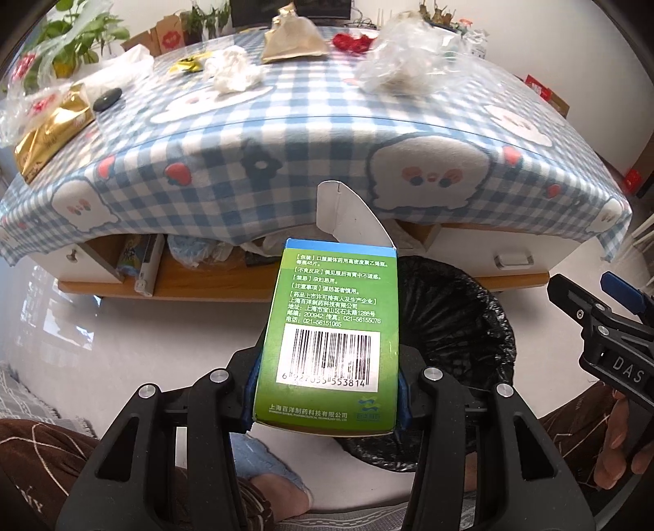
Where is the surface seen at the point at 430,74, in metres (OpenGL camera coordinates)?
(0.081, 0.150, -0.138)

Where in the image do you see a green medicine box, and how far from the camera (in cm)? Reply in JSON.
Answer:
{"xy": [330, 339], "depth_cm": 8.2}

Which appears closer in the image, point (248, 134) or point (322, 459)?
point (248, 134)

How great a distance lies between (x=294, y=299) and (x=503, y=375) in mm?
326

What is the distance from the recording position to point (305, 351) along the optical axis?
0.080 metres

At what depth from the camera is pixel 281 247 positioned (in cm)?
39.1

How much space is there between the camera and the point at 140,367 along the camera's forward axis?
471 millimetres

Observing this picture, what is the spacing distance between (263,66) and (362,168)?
0.196 m

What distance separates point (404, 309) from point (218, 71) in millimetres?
431

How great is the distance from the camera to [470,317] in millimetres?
335

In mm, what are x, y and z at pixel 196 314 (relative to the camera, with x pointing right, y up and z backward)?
(-309, -112, -545)

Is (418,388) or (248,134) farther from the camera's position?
(248,134)

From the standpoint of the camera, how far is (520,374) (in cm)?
48.3

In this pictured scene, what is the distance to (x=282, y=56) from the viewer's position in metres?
0.215

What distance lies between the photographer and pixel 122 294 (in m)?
0.397

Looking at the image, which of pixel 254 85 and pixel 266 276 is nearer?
pixel 254 85

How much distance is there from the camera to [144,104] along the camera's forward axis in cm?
19.2

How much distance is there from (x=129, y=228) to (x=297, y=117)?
8.09 inches
